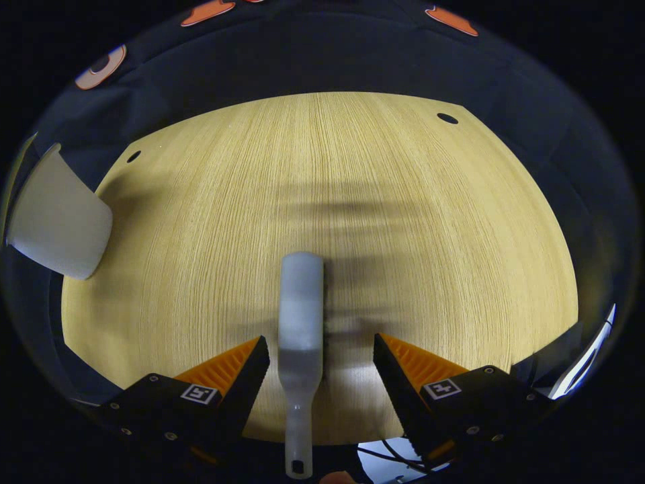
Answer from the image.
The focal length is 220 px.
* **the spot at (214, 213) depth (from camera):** 24.8 centimetres.
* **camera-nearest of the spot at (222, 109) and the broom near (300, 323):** The broom near (300, 323).
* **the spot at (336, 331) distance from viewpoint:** 18.4 centimetres.
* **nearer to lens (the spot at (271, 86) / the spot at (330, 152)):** The spot at (330, 152).
